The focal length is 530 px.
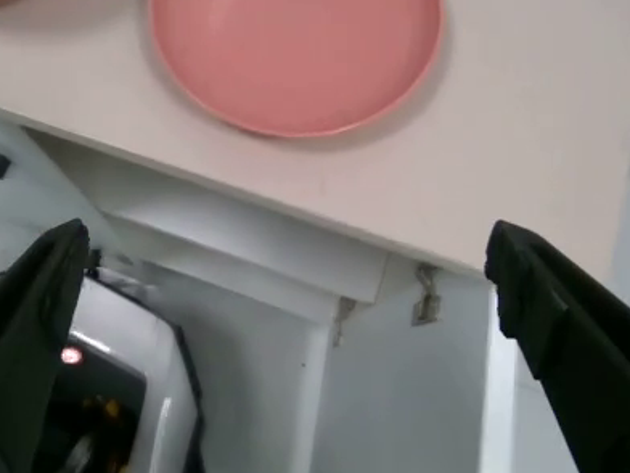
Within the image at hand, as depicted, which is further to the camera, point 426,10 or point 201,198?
point 201,198

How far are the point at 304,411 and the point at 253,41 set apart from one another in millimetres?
816

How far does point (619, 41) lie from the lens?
13.20 inches

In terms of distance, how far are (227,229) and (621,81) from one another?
0.435m

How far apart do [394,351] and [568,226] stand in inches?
9.29

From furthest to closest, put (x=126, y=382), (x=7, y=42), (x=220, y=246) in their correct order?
(x=126, y=382)
(x=220, y=246)
(x=7, y=42)

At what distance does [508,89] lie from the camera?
0.320 meters

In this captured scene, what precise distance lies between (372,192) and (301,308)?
25.08 inches

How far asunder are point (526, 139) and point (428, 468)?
8.62 inches

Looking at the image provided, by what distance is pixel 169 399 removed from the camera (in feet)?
2.655

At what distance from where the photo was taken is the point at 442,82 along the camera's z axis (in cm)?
31.7

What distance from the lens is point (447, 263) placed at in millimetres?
294

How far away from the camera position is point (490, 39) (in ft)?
1.075

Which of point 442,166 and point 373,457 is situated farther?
point 373,457

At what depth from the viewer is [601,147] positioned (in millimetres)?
316

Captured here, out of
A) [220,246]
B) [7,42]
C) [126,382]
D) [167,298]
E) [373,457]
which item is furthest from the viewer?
[167,298]

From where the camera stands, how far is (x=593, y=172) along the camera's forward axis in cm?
31.1

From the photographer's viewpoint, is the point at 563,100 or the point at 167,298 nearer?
the point at 563,100

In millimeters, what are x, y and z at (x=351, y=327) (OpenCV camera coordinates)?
(48, 133, 768)

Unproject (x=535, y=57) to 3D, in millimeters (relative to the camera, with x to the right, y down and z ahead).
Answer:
(128, -105, 327)

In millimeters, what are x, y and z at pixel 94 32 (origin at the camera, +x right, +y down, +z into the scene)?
(-134, -122, 303)

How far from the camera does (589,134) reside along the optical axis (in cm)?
31.7

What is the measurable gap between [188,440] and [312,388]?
0.264m
